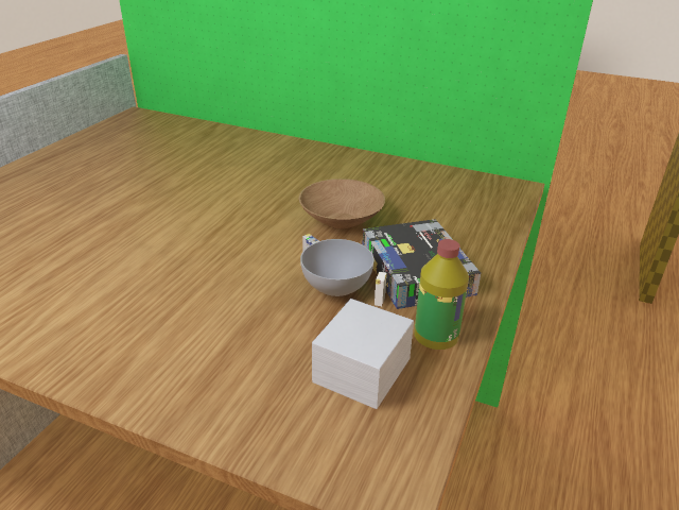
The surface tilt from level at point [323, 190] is 49 deg.
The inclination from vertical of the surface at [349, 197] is 48 deg.
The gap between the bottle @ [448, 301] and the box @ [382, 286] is 7 cm.
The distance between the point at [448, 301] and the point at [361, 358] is 16 cm.
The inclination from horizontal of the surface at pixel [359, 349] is 0 deg.
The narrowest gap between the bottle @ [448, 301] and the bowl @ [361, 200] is 26 cm.
